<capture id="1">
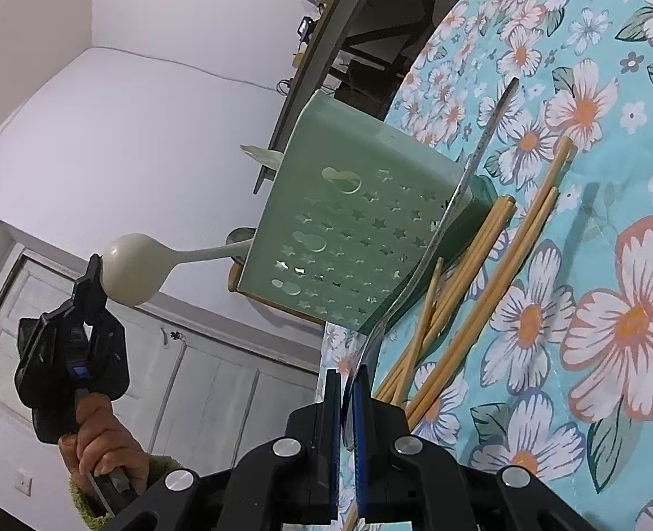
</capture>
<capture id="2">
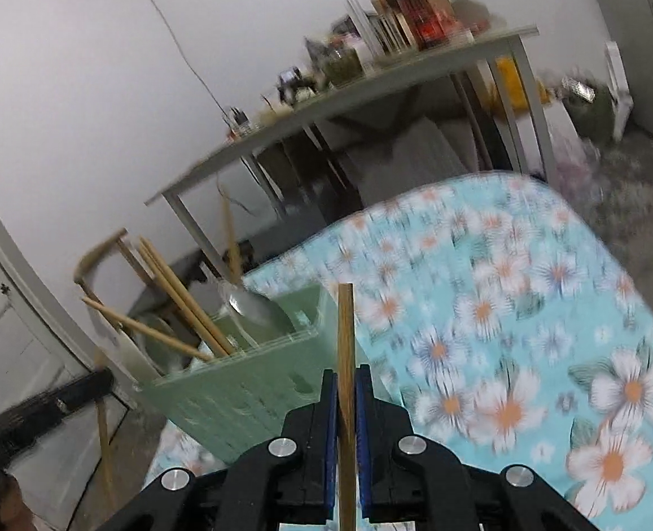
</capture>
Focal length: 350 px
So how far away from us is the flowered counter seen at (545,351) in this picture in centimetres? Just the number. 24.0
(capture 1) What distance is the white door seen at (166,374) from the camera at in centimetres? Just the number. 151.5
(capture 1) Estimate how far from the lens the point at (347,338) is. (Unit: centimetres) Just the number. 39.2
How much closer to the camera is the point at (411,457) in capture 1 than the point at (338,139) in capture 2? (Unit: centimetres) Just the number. 184.6
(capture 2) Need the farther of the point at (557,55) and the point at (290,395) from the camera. point at (557,55)
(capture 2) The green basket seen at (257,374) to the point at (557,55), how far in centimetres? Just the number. 215.1
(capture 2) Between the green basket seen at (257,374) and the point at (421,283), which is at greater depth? point at (421,283)
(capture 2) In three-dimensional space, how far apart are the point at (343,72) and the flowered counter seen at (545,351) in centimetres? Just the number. 103.2
